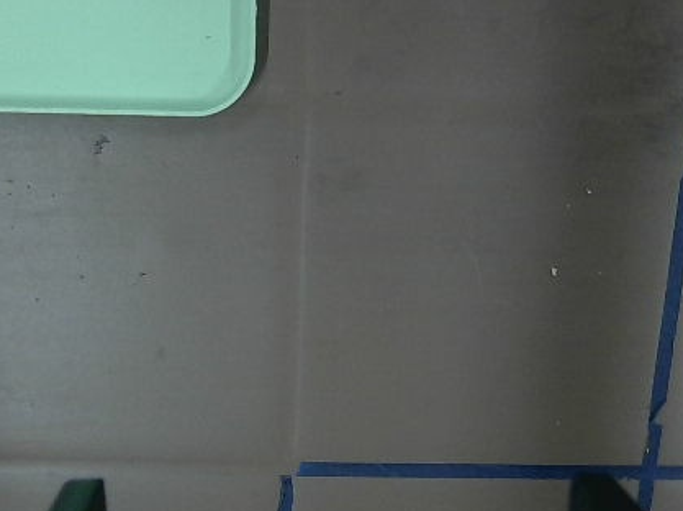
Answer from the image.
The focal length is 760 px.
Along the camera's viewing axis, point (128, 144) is 43.6 cm out.
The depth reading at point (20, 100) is 42.2 cm.
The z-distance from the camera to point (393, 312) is 47.7 cm.
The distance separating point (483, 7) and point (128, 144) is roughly 22.0 cm.
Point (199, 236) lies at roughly 45.3 cm from the camera.
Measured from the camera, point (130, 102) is 42.9 cm away.
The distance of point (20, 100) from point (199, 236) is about 13.0 cm.
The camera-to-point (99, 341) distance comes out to 46.3 cm.
